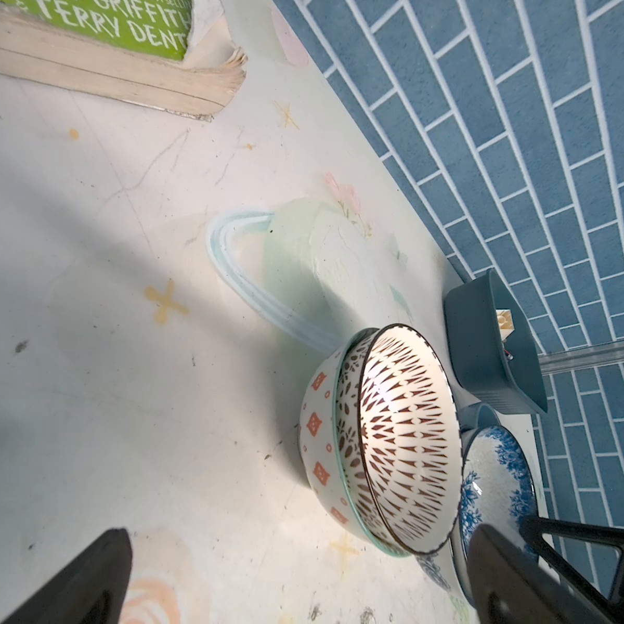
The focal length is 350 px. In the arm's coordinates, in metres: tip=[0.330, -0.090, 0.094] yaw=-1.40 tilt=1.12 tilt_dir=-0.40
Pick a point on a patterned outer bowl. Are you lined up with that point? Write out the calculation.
Patterned outer bowl: at (316, 432)
Going straight down, the gripper lands at: (147, 517)
Error right in the picture ≈ 0.060 m
Error up in the picture ≈ 0.034 m
Picture right, in the arm's axes = (cos(yaw), sin(yaw)) = (cos(-1.40), sin(-1.40)) = (0.170, -0.985)
Picture up, in the arm's axes = (-sin(yaw), cos(yaw)) = (0.985, 0.170)
Move = error right · picture right + error up · picture up = 0.060 · (0.170, -0.985) + 0.034 · (0.985, 0.170) = (0.044, -0.053) m
New position = tip + move = (0.330, -0.090) + (0.044, -0.053) = (0.374, -0.143) m
Length of the move = √(0.044² + (-0.053)²) = 0.069 m
Lined up (within 0.02 m)? 0.069 ≥ 0.02, so no
